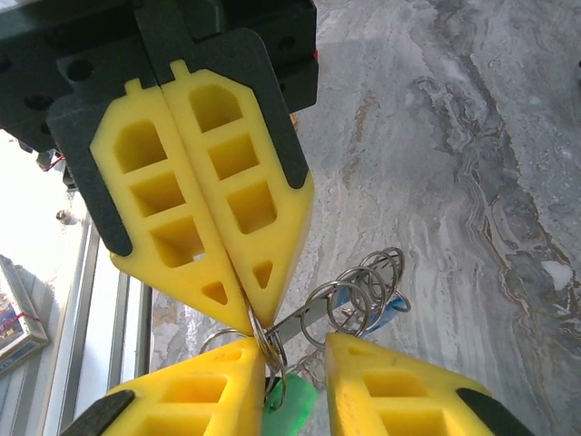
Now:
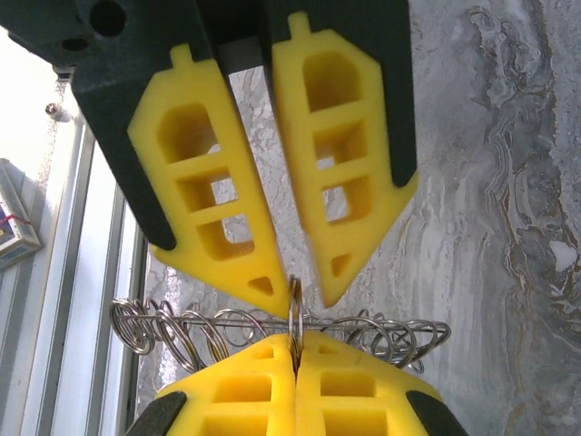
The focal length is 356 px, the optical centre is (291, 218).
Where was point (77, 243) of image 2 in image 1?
[84, 335]
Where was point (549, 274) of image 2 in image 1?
[550, 294]
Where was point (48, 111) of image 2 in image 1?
[58, 217]
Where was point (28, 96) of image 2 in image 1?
[41, 208]
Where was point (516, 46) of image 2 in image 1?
[463, 101]
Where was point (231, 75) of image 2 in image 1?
hidden
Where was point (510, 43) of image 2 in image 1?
[457, 99]
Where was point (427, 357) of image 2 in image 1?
hidden
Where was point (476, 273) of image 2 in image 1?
[476, 305]
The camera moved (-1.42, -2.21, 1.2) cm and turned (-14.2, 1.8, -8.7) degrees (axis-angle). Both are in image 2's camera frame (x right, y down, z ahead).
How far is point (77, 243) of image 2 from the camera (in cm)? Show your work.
Match in image 1: (84, 335)
Lens distortion: small
Corrected for the turn = (84, 335) rotated by (14.2, -1.8, 8.7) degrees = (69, 212)
Disparity in y = 212 - 243 = -31 px
Pixels from centre = 212 - 218 = -6 px
Depth = (focal length * move down - pixels from centre * move ahead) / disparity = (356 * (-2.21) - (-6) * 1.2) / (-31) = (-786.76 - (-7.2)) / (-31) = -779.56 / (-31) = 25.1 cm
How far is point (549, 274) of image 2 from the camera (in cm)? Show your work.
Match in image 1: (550, 294)
Lens distortion: small
Corrected for the turn = (550, 294) rotated by (14.2, -1.8, 8.7) degrees = (518, 240)
Disparity in y = 240 - 274 = -34 px
Pixels from centre = 240 - 218 = 22 px
Depth = (focal length * move down - pixels from centre * move ahead) / disparity = (356 * (-2.21) - 22 * 1.2) / (-34) = (-786.76 - 26.4) / (-34) = -813.16 / (-34) = 23.9 cm
